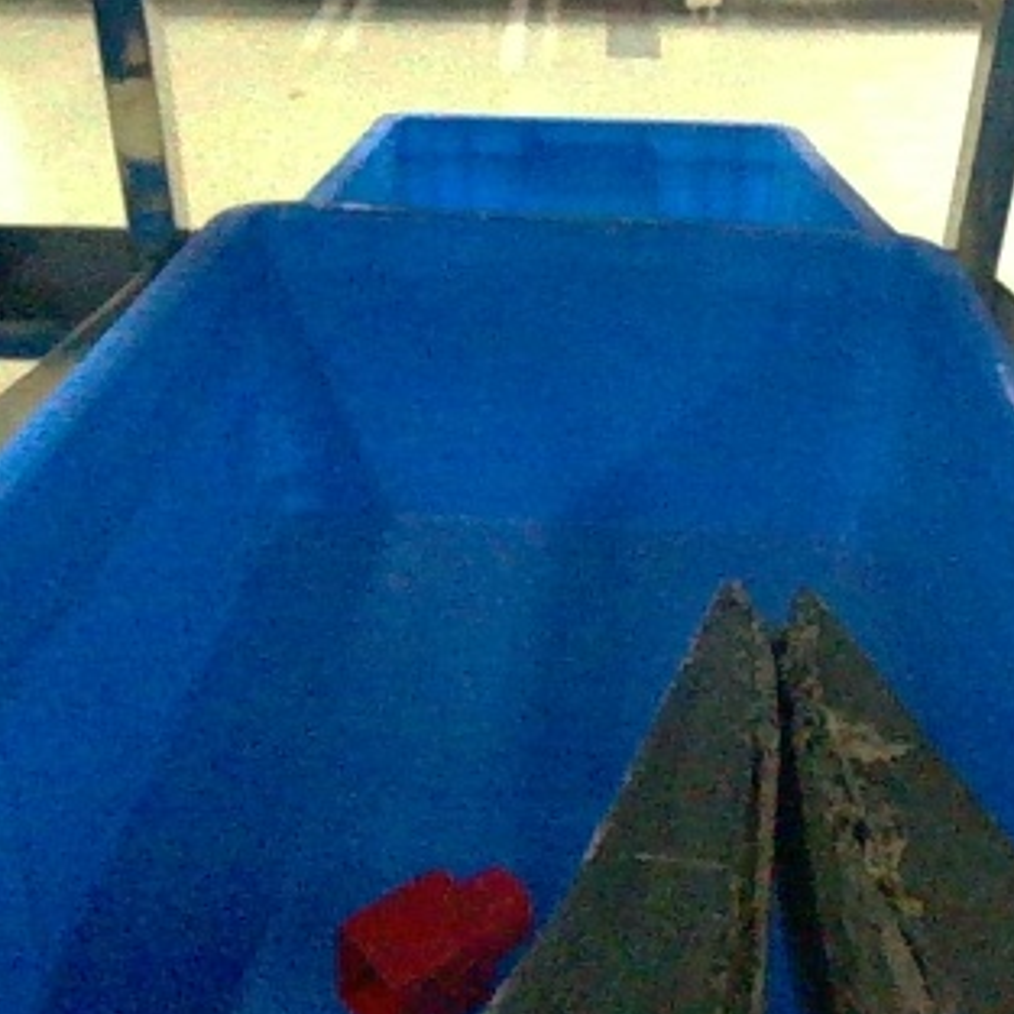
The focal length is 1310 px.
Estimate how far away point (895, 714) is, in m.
0.083
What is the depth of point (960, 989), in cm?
6.3
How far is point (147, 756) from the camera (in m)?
0.466
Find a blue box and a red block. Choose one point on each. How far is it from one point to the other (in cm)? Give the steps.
Blue box: at (72, 604), depth: about 40.1 cm
Red block: at (432, 950), depth: about 37.8 cm
Offset across the image: about 15.0 cm
Depth offset = 40.1 - 37.8 = 2.3 cm
Total distance = sqrt(offset across the image^2 + depth offset^2) = sqrt(15.0^2 + 2.3^2) = 15.2 cm
